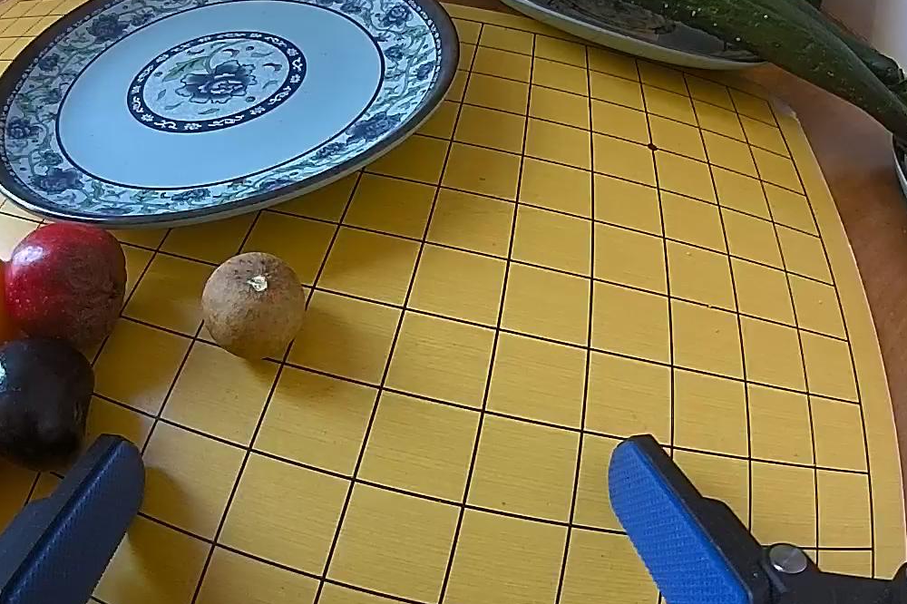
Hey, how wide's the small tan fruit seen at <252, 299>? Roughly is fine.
1 inch

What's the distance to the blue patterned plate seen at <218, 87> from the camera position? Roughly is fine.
7 inches

